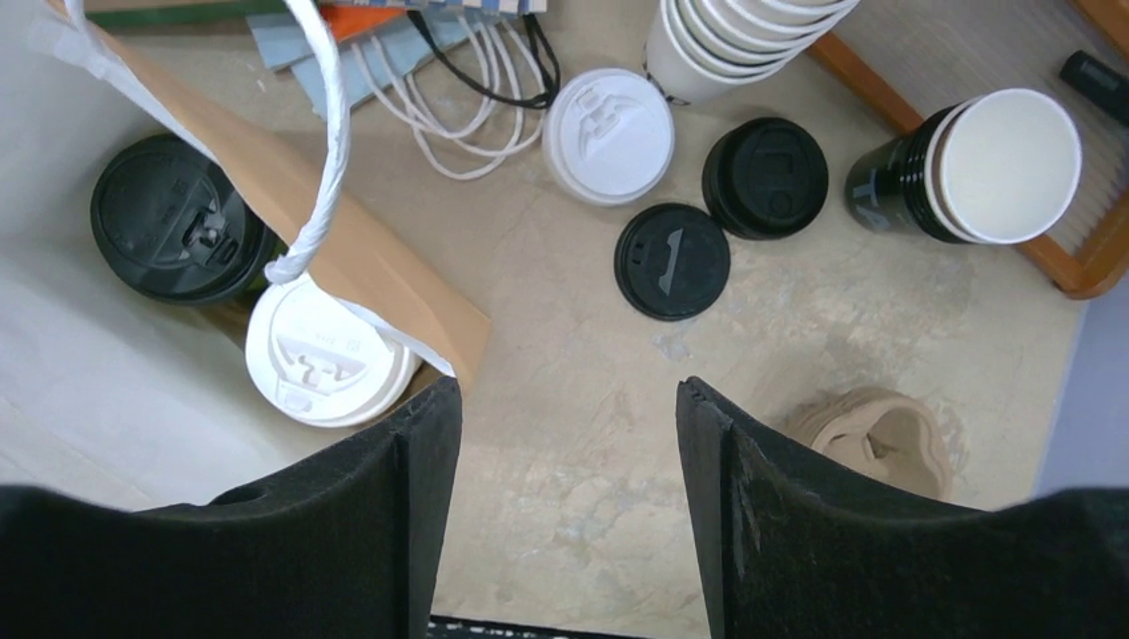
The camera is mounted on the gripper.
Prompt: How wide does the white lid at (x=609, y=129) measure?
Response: Approx. 3.4 inches.

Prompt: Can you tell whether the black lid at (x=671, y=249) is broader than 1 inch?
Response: Yes.

